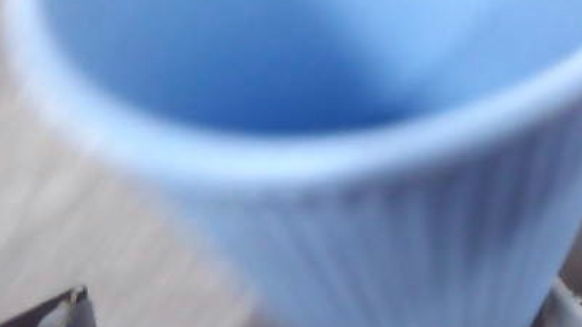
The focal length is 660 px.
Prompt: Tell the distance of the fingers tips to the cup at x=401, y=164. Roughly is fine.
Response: 0.08 m

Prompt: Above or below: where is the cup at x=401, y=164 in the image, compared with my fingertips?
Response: above

